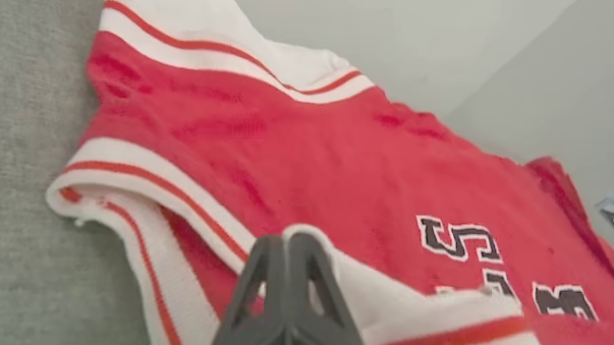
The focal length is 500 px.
| d_depth(pixel [409, 58], pixel [85, 312]) | 45.3 centimeters |
| measured depth of pixel [38, 261] | 11.9 centimeters |
| farther item, pixel [153, 153] vs pixel [469, 9] | pixel [469, 9] |
| depth at pixel [343, 18] | 49.8 centimeters |
